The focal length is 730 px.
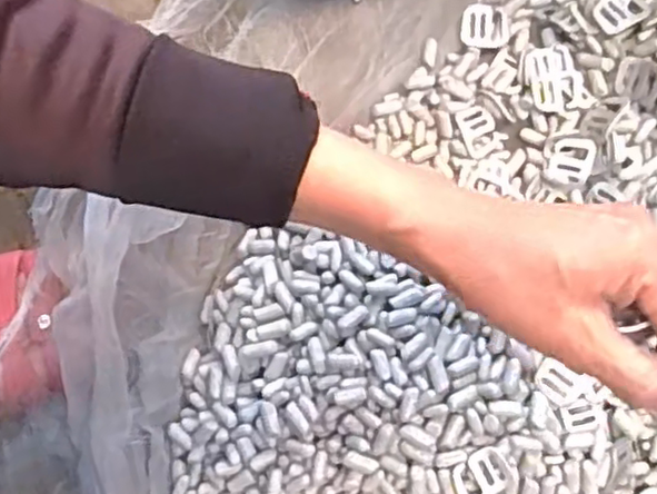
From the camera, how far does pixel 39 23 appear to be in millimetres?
260

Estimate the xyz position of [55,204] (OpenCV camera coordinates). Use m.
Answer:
(-0.150, -0.023, 0.408)

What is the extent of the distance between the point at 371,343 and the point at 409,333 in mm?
22

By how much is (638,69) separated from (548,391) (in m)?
0.22

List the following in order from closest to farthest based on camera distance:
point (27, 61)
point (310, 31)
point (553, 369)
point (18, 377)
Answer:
point (27, 61) < point (553, 369) < point (18, 377) < point (310, 31)

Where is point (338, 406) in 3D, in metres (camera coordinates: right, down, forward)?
(0.006, 0.091, 0.415)

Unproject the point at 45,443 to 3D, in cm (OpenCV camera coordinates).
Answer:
(-16.1, 11.2, 42.3)

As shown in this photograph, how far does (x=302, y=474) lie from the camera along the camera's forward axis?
41.8cm

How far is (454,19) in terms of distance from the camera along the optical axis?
0.49 meters

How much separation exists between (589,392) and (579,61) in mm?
224

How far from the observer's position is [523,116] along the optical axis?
0.49 m

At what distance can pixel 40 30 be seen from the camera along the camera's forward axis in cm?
26.0

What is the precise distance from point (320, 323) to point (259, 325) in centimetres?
4.1

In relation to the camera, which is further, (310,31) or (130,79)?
(310,31)

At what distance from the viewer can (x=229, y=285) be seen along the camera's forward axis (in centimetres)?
47.6

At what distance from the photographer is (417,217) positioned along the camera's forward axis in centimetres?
27.1

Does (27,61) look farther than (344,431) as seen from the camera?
No

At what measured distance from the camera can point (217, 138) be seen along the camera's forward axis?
272 millimetres

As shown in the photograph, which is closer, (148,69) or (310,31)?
(148,69)

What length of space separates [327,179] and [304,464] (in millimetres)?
211

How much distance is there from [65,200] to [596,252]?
0.940 feet

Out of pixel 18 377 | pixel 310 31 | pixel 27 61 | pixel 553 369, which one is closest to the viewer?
pixel 27 61

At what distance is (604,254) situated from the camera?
0.841 ft
